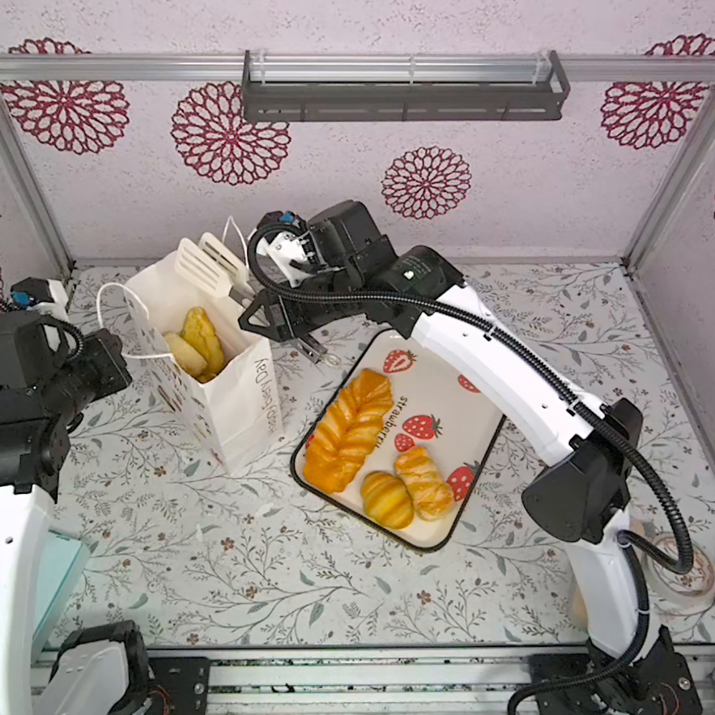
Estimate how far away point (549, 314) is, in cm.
115.8
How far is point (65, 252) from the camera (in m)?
1.247
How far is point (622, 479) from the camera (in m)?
0.575
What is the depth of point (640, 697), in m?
0.656
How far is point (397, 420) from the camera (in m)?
1.008
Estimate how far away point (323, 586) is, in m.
0.841
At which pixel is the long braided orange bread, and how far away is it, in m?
(343, 440), 0.955 m
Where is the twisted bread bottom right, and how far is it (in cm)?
(431, 496), 88.1 cm
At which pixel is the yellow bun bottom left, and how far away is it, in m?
(387, 500), 0.874 m
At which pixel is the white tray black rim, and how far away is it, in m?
(389, 440), 0.988 m
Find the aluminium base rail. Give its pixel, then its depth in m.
(253, 690), 0.767 m
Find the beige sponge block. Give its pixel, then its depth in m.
(580, 617), 0.781 m
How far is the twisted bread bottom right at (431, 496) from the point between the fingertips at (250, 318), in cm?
37.7
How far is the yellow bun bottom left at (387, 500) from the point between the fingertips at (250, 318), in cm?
33.7
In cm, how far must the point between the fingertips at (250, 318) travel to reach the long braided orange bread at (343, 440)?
29.1
